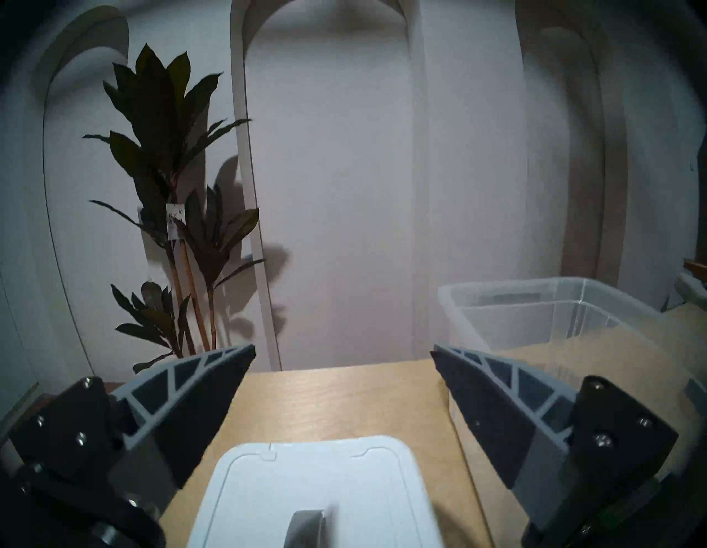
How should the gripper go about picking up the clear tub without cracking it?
Grip the rim gently
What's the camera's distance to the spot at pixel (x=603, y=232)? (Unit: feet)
4.9 ft
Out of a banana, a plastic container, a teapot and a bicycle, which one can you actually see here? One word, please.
Container
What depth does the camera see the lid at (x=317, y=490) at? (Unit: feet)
0.8 ft
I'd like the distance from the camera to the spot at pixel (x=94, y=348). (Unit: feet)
4.7 ft
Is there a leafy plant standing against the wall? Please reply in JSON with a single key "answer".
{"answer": "yes"}
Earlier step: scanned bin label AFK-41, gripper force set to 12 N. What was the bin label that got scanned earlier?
AFK-41
